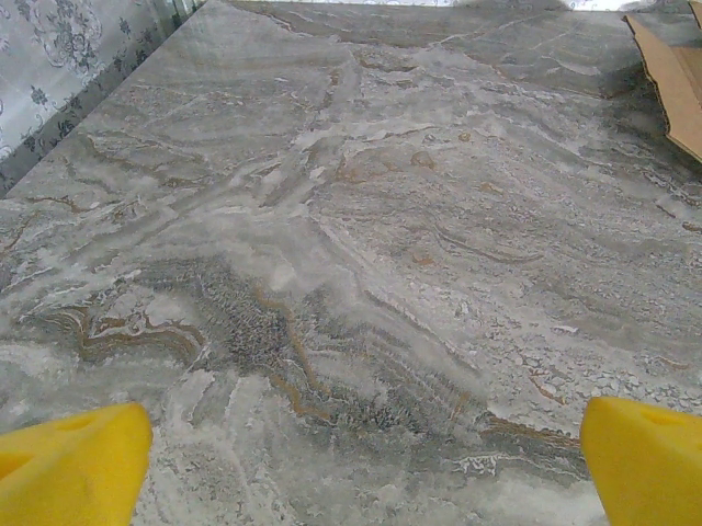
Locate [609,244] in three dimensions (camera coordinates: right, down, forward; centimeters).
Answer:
(12.0, -0.9, 20.2)

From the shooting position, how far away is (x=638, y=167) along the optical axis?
23.6 centimetres

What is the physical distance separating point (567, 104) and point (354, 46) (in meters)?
0.17

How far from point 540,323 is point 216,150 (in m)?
0.21

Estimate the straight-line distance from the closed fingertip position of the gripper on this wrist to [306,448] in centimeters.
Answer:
6.9

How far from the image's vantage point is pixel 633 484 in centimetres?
7.7

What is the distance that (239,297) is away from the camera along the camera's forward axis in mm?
195

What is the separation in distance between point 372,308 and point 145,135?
0.662 feet

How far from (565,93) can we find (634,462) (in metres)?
0.27

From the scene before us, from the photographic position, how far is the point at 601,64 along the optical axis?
308mm

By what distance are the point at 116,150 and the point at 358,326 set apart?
0.665 ft

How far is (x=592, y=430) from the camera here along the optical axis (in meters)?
0.09

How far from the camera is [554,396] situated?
6.25 inches

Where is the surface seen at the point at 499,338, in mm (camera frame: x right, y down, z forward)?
(58, 30, 175)

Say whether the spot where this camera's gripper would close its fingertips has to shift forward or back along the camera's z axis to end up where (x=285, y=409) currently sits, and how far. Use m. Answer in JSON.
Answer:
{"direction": "forward", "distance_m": 0.068}

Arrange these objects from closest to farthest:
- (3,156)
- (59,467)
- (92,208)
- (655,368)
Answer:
(59,467) → (655,368) → (92,208) → (3,156)

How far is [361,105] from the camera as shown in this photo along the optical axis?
289mm

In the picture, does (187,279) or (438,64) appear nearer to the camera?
(187,279)

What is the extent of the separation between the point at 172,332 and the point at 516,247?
0.16 meters

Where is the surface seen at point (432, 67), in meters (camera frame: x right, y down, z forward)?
(0.056, -0.145, 0.316)

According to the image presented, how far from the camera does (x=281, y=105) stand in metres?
0.29

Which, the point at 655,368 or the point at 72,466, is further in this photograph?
the point at 655,368

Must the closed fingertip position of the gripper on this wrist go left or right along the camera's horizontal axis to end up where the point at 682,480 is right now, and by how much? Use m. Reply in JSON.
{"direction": "right", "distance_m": 0.049}

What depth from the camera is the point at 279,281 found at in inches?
7.85

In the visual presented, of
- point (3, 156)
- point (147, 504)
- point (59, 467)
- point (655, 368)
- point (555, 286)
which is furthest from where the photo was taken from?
point (3, 156)

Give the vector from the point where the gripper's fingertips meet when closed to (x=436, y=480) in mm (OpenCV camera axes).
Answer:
(25, 38, 50)

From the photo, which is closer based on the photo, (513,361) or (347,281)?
(513,361)
